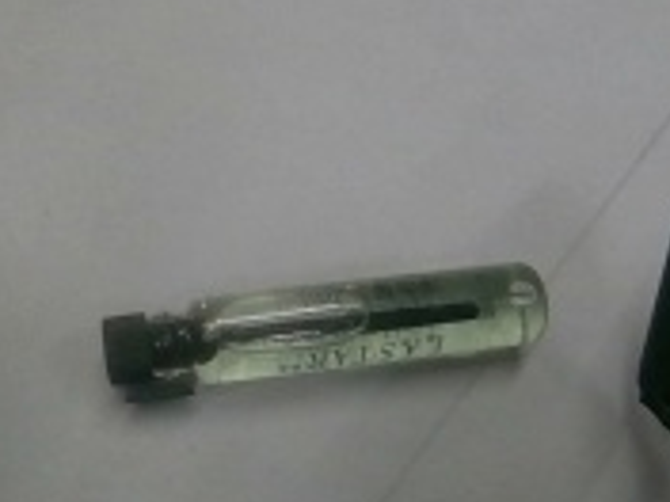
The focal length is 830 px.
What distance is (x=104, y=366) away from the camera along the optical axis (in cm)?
9.7

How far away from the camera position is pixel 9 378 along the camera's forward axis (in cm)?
9.4

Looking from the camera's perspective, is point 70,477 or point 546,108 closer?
point 70,477

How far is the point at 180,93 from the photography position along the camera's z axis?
11.3 cm

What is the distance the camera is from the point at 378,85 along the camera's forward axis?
0.121m

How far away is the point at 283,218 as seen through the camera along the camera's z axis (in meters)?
0.110

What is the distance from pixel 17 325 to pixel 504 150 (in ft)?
0.231

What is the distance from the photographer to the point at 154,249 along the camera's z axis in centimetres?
10.4

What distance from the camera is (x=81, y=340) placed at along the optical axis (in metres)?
0.097

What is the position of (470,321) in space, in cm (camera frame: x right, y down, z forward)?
(1.6, 0.9, 10.1)

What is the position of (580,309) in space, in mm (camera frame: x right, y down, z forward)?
(32, 8, 114)

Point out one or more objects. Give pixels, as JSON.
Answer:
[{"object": "small clear glass vial", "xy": [333, 328]}]

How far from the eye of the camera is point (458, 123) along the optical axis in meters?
0.121

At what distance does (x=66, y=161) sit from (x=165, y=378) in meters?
0.034

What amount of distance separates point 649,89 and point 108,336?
8.8 cm

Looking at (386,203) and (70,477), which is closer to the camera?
(70,477)

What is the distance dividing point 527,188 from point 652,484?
42 millimetres
